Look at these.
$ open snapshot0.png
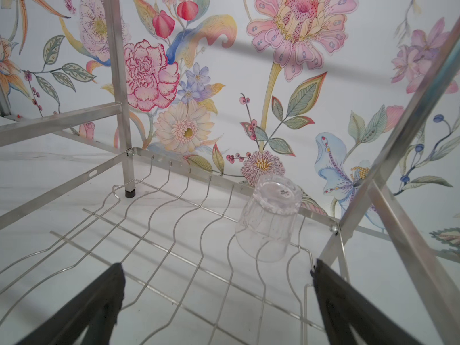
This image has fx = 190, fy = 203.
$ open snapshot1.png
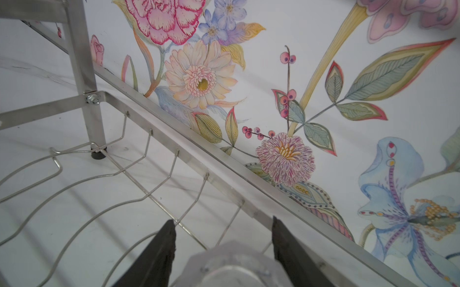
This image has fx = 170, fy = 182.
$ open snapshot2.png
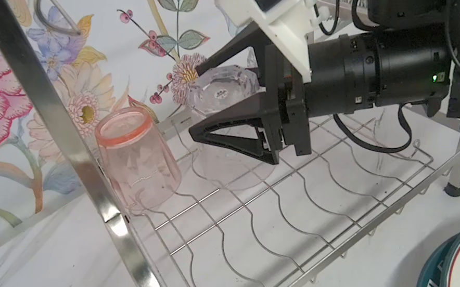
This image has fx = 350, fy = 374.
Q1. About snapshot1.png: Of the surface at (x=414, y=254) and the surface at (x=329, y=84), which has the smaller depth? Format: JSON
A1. {"result": "surface at (x=329, y=84)"}

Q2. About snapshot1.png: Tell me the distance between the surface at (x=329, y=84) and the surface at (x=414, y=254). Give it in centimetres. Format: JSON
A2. {"result_cm": 26.2}

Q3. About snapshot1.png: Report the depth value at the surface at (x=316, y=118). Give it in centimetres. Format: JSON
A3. {"result_cm": 23.4}

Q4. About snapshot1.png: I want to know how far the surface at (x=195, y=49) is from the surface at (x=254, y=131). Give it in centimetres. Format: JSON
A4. {"result_cm": 15.8}

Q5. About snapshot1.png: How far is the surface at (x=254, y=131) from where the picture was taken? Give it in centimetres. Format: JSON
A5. {"result_cm": 27.7}

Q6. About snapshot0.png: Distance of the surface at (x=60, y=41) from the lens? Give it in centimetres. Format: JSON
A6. {"result_cm": 38.7}

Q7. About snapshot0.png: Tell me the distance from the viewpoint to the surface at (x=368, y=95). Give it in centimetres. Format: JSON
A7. {"result_cm": 32.8}

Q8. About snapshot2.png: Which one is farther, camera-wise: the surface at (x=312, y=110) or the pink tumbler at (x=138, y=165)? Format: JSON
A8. {"result": "pink tumbler at (x=138, y=165)"}

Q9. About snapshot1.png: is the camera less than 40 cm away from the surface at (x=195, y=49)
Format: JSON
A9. {"result": true}

